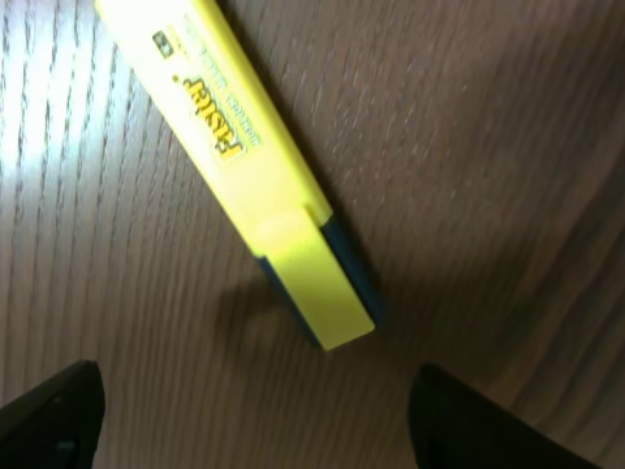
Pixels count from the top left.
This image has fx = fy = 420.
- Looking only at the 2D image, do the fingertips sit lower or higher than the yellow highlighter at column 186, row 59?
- lower
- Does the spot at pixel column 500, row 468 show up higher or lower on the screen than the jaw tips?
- lower
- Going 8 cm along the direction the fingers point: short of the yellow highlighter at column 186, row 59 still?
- no
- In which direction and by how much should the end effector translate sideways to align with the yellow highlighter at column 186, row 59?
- left 14 mm
